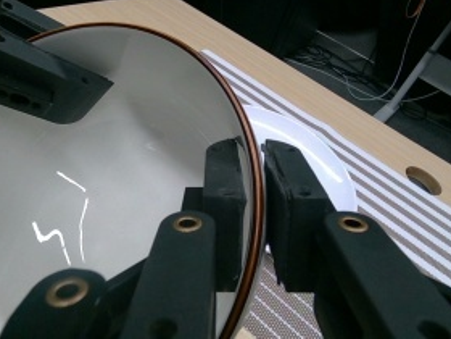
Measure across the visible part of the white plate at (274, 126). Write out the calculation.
Physical size ≈ 16.6 cm
Edge pixels: (246, 105), (356, 197)
Size in the image = sqrt((356 - 246)^2 + (197 - 105)^2) = 143 px
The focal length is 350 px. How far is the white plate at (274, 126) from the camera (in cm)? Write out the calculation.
Distance = focal length * physical size / size in the image = 350 * 16.6 / 143 = 40.6 cm
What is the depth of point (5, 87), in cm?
10.4
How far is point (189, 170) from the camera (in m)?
0.128
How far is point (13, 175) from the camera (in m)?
0.128
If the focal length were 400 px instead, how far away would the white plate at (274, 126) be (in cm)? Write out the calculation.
Distance = focal length * physical size / size in the image = 400 * 16.6 / 143 = 46.4 cm
